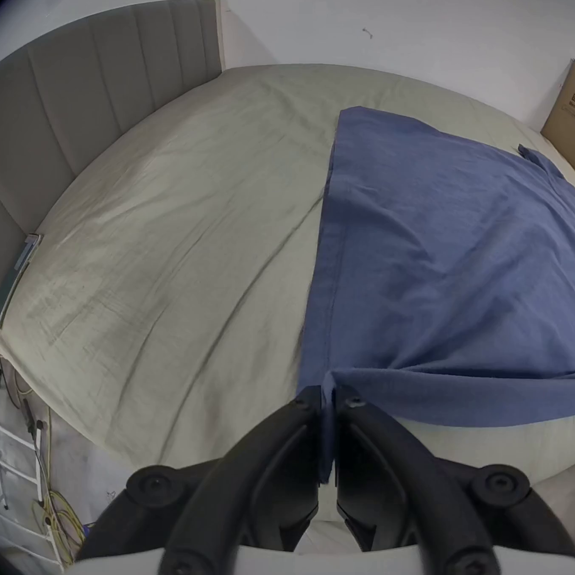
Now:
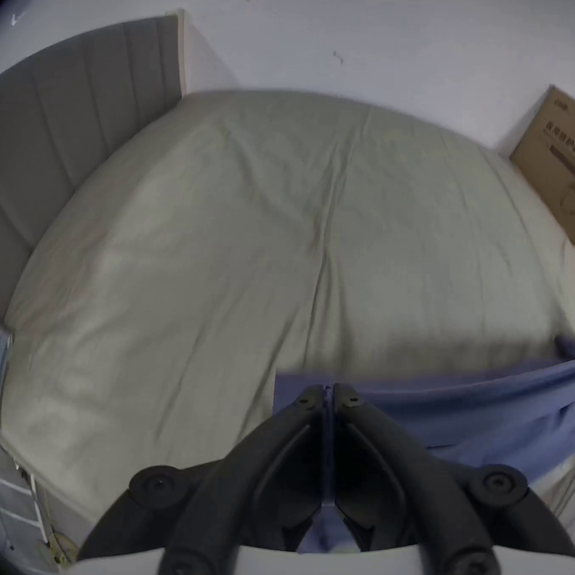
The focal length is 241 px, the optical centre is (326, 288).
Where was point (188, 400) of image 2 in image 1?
[208, 249]
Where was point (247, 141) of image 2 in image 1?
[287, 90]
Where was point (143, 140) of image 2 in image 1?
[187, 96]
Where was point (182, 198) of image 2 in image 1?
[227, 121]
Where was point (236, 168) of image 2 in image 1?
[278, 104]
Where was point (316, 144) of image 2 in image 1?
[352, 93]
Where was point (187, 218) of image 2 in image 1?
[232, 131]
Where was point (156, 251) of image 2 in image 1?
[200, 150]
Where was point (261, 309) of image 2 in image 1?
[299, 180]
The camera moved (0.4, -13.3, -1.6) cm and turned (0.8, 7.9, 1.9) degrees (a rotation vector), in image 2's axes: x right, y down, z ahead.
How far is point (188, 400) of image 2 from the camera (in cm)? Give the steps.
In image 1: (208, 249)
Lens distortion: too large to triangulate
Estimated depth ≈ 18.8 cm
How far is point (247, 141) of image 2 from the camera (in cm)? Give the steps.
In image 1: (287, 90)
Lens distortion: too large to triangulate
Estimated depth ≈ 43.3 cm
